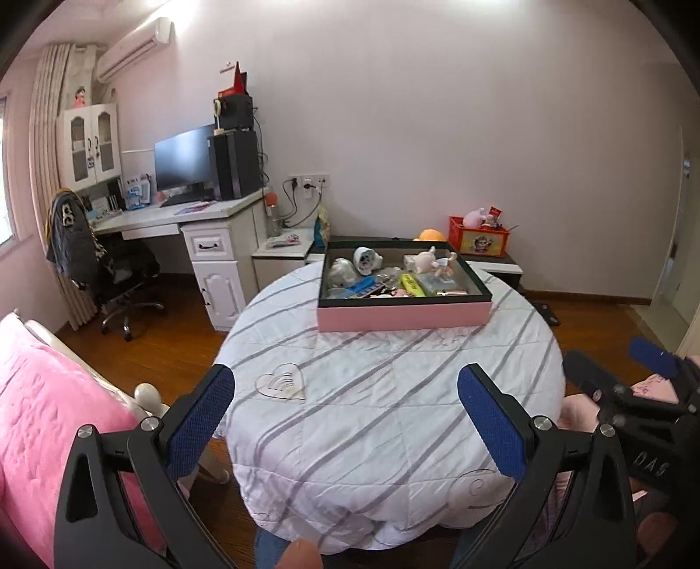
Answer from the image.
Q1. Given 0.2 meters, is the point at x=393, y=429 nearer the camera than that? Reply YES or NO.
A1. NO.

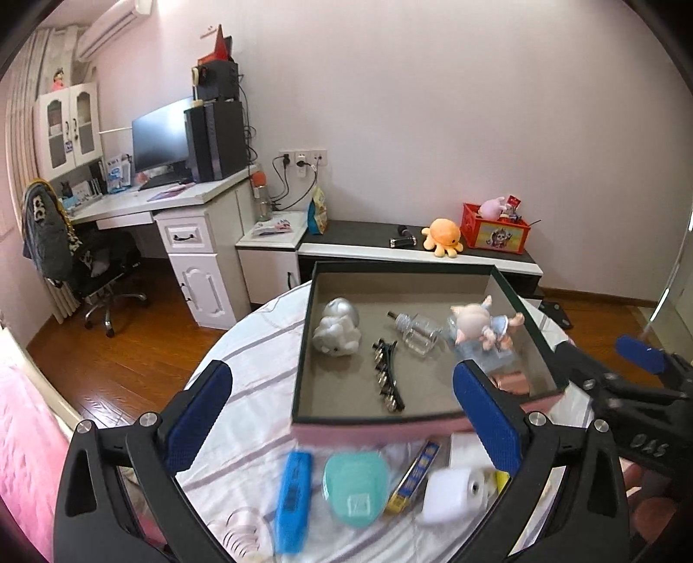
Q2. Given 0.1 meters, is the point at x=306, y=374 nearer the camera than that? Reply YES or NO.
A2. NO.

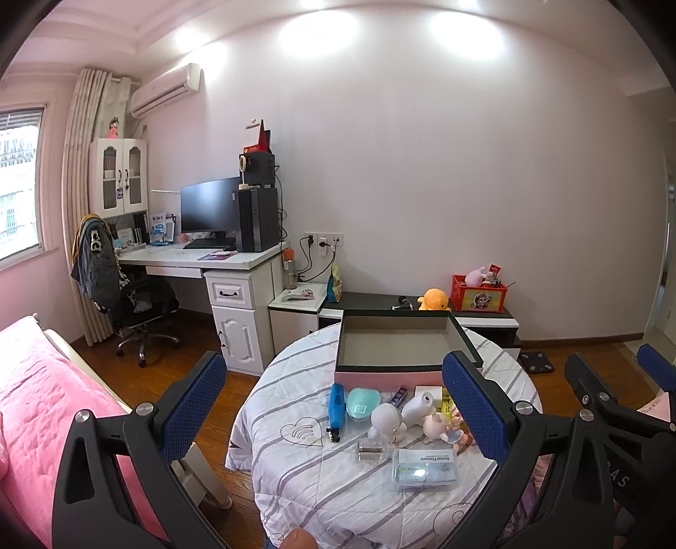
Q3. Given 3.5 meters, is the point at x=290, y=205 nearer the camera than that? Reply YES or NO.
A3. YES.

